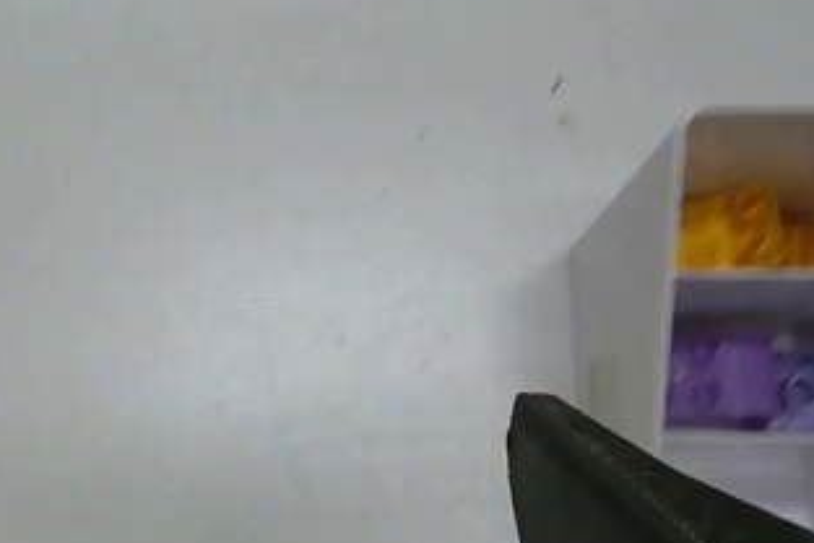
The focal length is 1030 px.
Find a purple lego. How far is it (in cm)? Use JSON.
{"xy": [721, 380], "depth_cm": 37.2}
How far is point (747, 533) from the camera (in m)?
0.09
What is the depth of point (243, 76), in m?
0.46
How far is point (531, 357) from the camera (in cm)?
43.2
